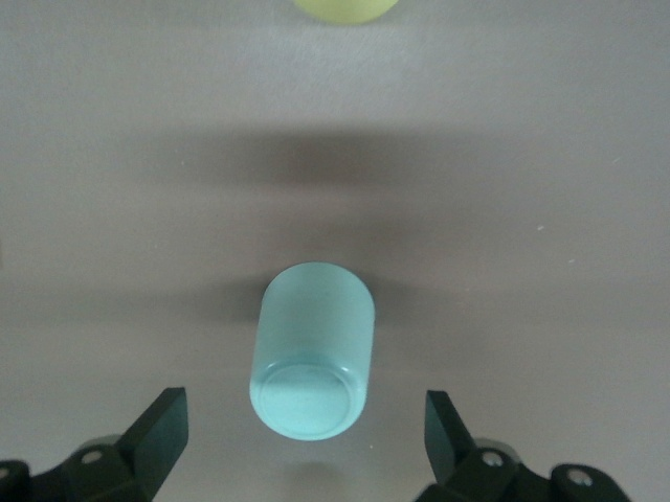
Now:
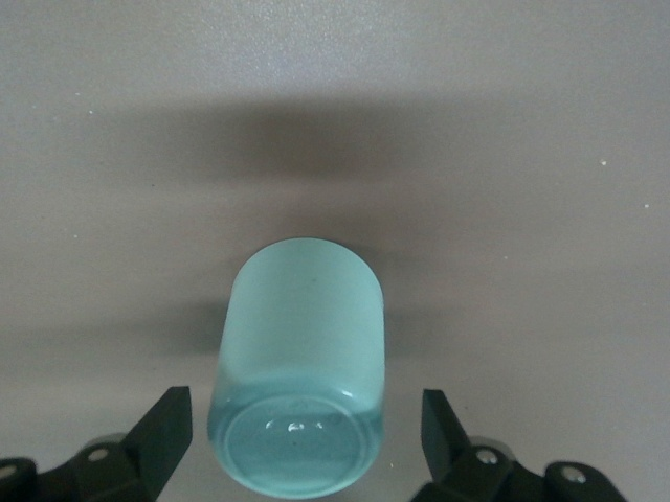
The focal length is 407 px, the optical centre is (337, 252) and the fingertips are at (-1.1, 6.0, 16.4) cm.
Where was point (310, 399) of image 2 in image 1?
[319, 369]
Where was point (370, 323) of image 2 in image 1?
[363, 327]
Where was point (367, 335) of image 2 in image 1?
[361, 334]
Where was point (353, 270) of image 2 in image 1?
[355, 289]
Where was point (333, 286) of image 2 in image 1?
[339, 299]
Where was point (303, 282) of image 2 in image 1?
[317, 295]
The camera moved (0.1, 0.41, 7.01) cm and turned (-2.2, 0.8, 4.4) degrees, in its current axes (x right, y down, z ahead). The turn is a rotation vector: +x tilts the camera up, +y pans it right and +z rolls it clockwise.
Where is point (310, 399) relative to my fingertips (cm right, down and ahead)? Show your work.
In image 1: (319, 369)
Lens distortion: small
Without the rotation = (319, 369) rotated by (2.2, -0.8, -4.4) degrees = (322, 354)
Parallax in y = 354 - 399 = -45 px
Pixels from centre = 354 - 252 = 102 px
Depth = (focal length * move down - pixels from centre * move ahead) / parallax = (407 * 0.41 - 102 * 7.01) / (-45) = (166.87 - 715.02) / (-45) = -548.15 / (-45) = 12.2 cm
Right of the camera = (x - centre x) * depth / focal length = (310 - 337) * 12.2 / 407 = -0.8 cm
Down from the camera = (y - centre y) * depth / focal length = (399 - 252) * 12.2 / 407 = 4.4 cm
From the fingertips = (right, down, depth) - fingertips = (-0.8, 4.4, 12.2) - (-1.1, 6.0, 16.4) = (0.3, -1.6, -4.2) cm
Between the fingers? no
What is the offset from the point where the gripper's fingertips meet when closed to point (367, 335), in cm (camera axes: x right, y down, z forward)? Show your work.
In image 1: (361, 334)
Lens distortion: small
Without the rotation = (361, 334) rotated by (2.2, -0.8, -4.4) degrees = (361, 316)
Parallax in y = 316 - 335 = -19 px
Pixels from centre = 316 - 252 = 64 px
Depth = (focal length * move down - pixels from centre * move ahead) / parallax = (407 * 0.41 - 64 * 7.01) / (-19) = (166.87 - 448.64) / (-19) = -281.77 / (-19) = 14.8 cm
Right of the camera = (x - centre x) * depth / focal length = (367 - 337) * 14.8 / 407 = 1.1 cm
Down from the camera = (y - centre y) * depth / focal length = (335 - 252) * 14.8 / 407 = 3.0 cm
From the fingertips = (right, down, depth) - fingertips = (1.1, 3.0, 14.8) - (-1.1, 6.0, 16.4) = (2.2, -3.0, -1.6) cm
Between the fingers? no
